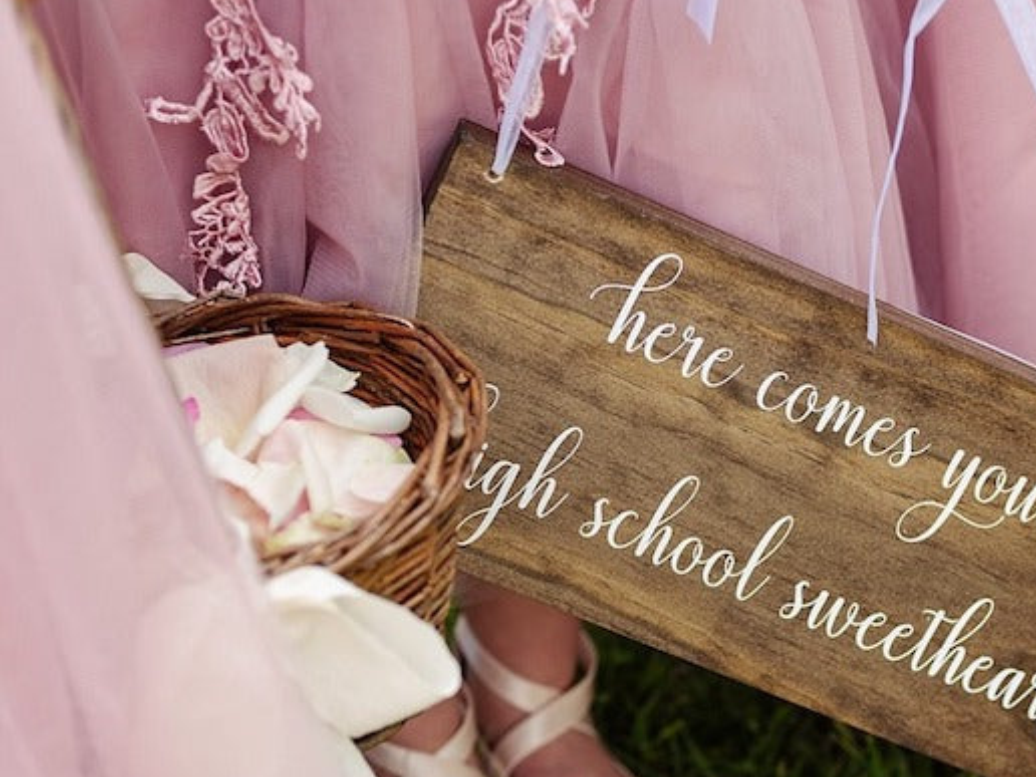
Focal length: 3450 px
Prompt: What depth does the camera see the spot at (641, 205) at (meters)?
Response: 1.23 m.

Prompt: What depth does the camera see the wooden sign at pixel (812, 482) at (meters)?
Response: 1.27 m.

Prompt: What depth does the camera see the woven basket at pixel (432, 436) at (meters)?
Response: 1.14 m.

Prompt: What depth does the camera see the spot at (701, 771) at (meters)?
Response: 1.52 m.

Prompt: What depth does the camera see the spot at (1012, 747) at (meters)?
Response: 1.34 m.

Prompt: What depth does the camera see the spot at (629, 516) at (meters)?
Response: 1.27 m.

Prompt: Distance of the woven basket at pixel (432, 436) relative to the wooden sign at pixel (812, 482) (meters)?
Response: 0.18 m.

